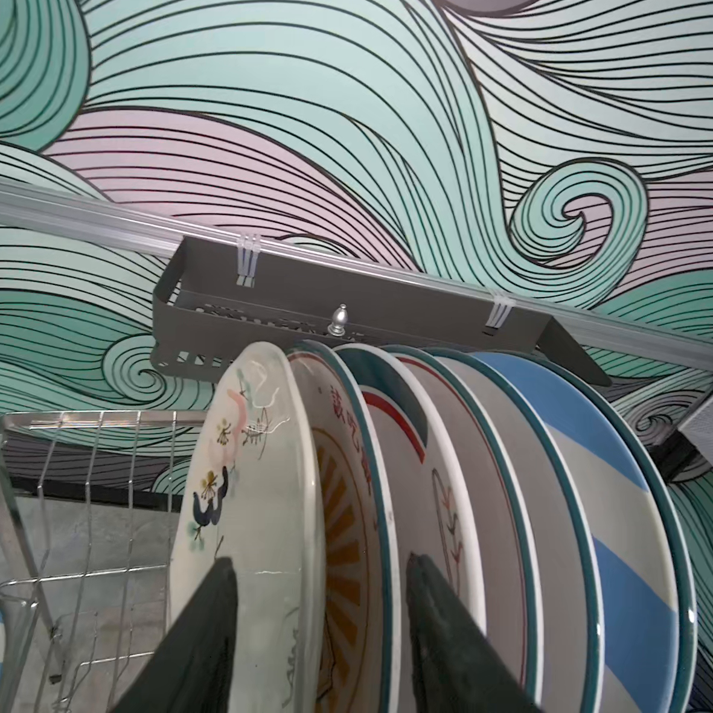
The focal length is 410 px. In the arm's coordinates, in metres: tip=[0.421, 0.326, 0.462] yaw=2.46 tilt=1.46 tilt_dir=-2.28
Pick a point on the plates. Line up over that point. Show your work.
Plates: at (508, 490)
Where the gripper would land: (310, 591)
Gap right in the picture ≈ 0.067 m
Gap up in the picture ≈ 0.038 m
Picture right, in the arm's axes = (cos(yaw), sin(yaw)) = (cos(2.46), sin(2.46)) = (-0.777, 0.630)
Picture up, in the arm's axes = (-sin(yaw), cos(yaw)) = (-0.630, -0.777)
Move = gap right × picture right + gap up × picture up = 0.067 × (-0.777, 0.630) + 0.038 × (-0.630, -0.777) = (-0.076, 0.013) m
New position = tip + move = (0.421, 0.326) + (-0.076, 0.013) = (0.345, 0.339) m
Length of the move = √((-0.076)² + 0.013²) = 0.077 m
Already lined up (within 0.02 m)? 0.077 ≥ 0.02, so no
